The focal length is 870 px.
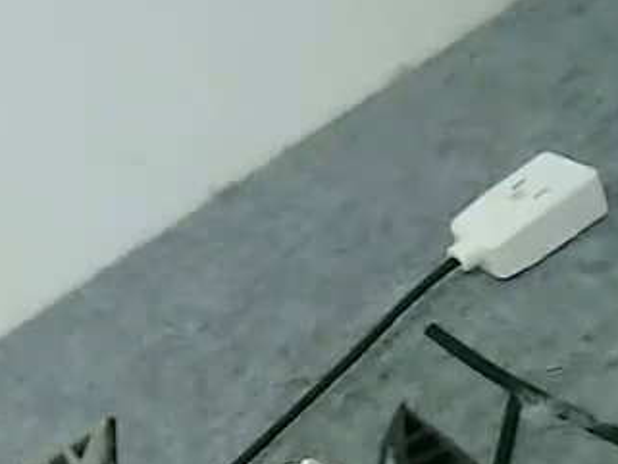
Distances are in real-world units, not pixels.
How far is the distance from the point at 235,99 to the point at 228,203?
55mm

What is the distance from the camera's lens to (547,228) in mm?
320

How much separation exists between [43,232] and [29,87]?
0.253 ft

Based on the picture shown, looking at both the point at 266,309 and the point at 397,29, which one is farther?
the point at 397,29

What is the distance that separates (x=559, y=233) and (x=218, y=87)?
210 mm

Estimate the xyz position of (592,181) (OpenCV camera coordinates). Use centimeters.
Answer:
(9.8, -1.7, 32.1)

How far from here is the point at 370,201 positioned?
409mm

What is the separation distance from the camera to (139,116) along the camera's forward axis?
1.484 feet

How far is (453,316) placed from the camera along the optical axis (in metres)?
0.33

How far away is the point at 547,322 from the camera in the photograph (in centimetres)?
30.4

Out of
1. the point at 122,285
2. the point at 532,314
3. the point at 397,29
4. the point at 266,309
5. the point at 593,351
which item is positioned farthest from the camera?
the point at 397,29

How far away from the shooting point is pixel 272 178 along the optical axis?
468 millimetres

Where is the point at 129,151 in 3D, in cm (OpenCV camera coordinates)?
(-9.5, -4.3, 45.7)

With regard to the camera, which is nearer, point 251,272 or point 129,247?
point 251,272

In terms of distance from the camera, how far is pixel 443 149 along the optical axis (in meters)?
0.42

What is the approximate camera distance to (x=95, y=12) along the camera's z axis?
0.43 meters

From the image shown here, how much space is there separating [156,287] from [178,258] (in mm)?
21

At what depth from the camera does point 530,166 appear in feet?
1.12

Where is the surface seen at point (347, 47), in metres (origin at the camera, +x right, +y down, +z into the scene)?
(0.020, -0.099, 0.481)

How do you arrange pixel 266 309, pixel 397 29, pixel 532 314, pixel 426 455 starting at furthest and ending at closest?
pixel 397 29 > pixel 266 309 > pixel 532 314 > pixel 426 455

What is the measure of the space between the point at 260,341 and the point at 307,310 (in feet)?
0.08

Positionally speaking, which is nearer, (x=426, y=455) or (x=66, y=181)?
(x=426, y=455)

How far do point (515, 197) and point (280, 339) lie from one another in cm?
10.6
